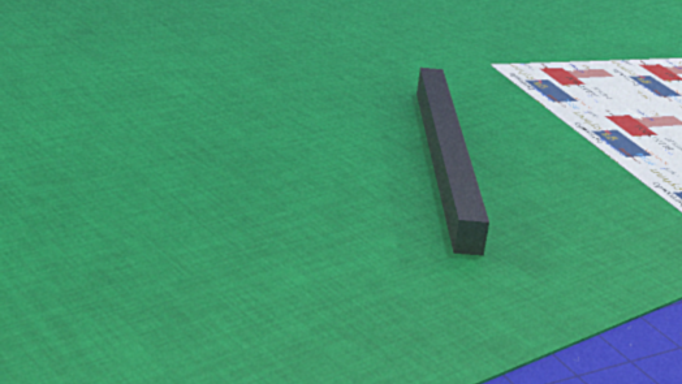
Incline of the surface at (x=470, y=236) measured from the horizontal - 90°
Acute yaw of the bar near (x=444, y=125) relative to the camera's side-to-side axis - 88°
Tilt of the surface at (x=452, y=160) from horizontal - 1°
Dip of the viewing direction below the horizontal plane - 26°
